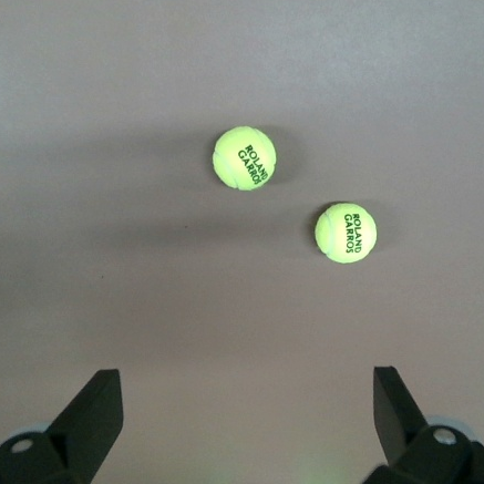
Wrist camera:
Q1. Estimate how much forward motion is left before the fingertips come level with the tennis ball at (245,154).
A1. Approximately 11.5 inches.

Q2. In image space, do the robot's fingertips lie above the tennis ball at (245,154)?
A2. No.

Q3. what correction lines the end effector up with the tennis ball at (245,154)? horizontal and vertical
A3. Left: 0.7 inches, up: 3.7 inches.

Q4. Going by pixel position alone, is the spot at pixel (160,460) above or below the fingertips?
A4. Below.

